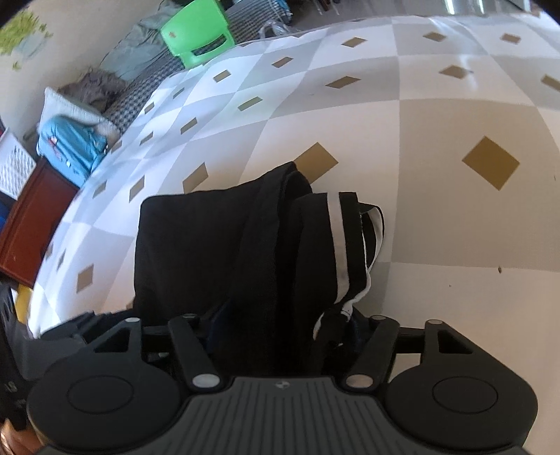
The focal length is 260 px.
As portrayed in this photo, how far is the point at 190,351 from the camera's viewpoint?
67 mm

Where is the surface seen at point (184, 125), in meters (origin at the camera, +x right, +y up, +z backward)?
(-0.217, 0.264, -0.515)

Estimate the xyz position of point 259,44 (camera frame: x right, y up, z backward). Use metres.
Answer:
(-0.063, 0.564, -0.585)

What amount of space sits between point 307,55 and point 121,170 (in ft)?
1.588

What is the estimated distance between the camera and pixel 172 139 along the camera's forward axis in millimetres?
497

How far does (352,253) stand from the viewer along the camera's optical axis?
119 millimetres

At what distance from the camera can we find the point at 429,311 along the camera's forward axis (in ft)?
0.450

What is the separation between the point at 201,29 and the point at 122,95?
0.423 m

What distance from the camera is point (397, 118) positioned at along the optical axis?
0.722ft

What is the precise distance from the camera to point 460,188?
0.160m

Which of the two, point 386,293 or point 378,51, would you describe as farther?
point 378,51

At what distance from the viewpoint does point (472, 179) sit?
0.158 m

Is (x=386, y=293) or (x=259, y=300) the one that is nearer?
(x=259, y=300)

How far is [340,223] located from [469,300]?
9.7 cm

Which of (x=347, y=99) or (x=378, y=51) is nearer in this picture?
(x=347, y=99)

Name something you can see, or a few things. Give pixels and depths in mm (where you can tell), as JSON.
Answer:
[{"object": "green plastic stool", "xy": [197, 38], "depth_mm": 653}, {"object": "red-brown cabinet", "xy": [31, 217]}, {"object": "houndstooth sofa", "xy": [147, 87], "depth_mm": 749}]

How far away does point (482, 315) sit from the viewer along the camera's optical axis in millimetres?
117

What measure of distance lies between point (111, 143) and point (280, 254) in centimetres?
83.2
